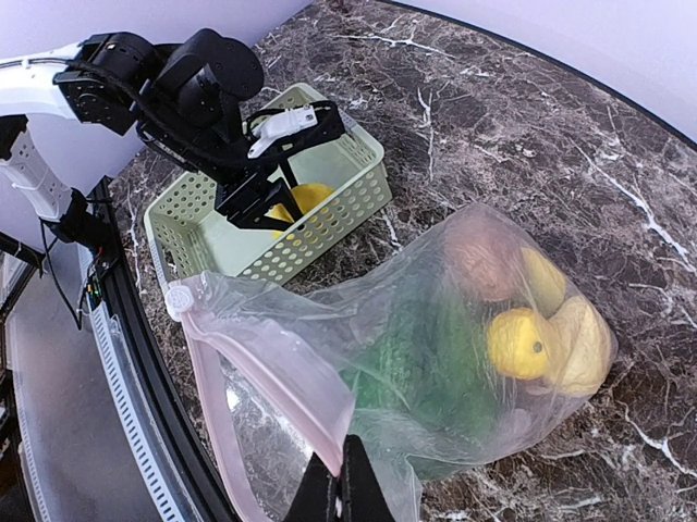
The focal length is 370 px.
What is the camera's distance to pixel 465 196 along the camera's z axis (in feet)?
1.33

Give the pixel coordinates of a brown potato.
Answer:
(479, 261)

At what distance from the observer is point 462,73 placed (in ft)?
1.57

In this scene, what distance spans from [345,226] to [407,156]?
128 millimetres

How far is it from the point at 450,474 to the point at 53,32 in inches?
37.33

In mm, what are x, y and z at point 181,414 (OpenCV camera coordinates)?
(-206, 201, 433)

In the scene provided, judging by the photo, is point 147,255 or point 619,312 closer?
point 619,312

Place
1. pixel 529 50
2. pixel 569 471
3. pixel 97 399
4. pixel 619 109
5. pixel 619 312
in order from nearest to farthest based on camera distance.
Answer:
pixel 569 471 → pixel 619 312 → pixel 619 109 → pixel 529 50 → pixel 97 399

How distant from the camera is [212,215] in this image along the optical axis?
54.2 cm

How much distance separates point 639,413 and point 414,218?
322 millimetres

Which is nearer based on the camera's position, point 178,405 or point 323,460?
point 323,460

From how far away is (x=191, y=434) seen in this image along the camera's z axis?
1.372 feet

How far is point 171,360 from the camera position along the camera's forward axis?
0.47 m

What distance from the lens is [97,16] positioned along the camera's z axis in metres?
0.53

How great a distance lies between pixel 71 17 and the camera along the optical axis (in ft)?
1.62

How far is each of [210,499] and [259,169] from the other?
1.253ft

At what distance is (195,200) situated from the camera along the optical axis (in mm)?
517

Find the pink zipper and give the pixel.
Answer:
(272, 375)

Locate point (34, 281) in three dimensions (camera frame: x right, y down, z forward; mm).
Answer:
(-784, 50, 740)
